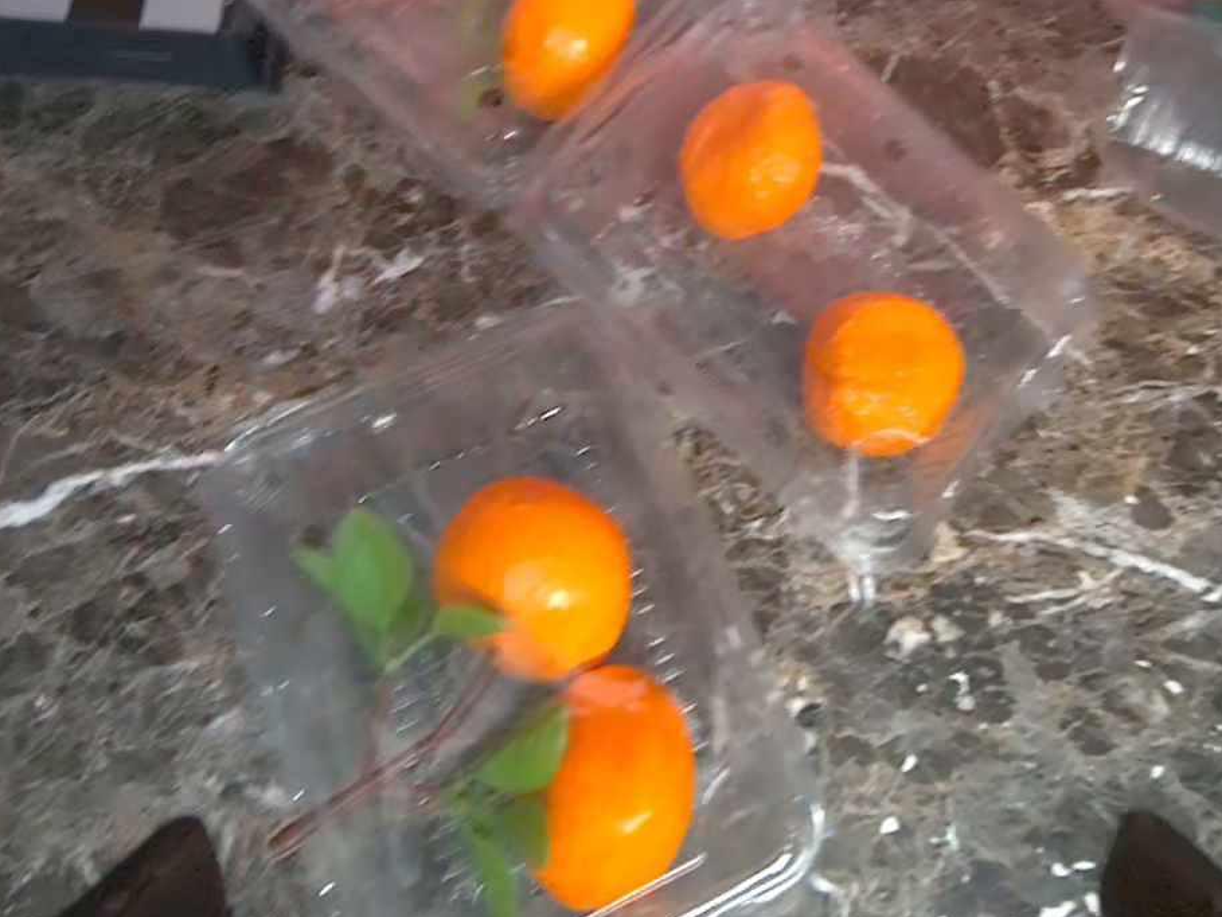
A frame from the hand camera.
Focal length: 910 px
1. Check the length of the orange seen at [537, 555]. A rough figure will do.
around 6 cm
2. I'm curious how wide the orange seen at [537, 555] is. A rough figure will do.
around 4 cm
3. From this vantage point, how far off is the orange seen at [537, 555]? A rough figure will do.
around 27 cm
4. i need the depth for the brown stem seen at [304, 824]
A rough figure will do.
around 29 cm
